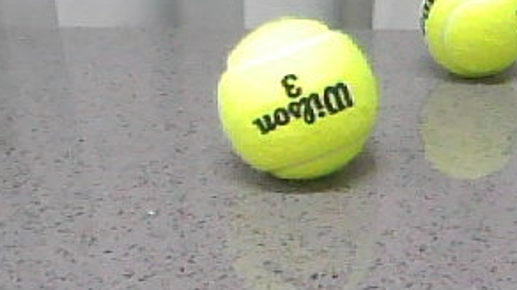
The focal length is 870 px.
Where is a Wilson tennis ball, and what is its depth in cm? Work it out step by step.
Location: (296, 91)
Endpoints: (226, 73), (372, 126)
Apparent size = sqrt((372 - 226)**2 + (126 - 73)**2) = 155 px
Actual size ~ 6.8 cm
Depth = focal length * actual size / apparent size = 870 * 6.8 / 155 = 38.2 cm
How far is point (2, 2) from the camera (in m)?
0.668
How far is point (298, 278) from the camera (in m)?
0.315
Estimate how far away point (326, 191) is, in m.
0.385
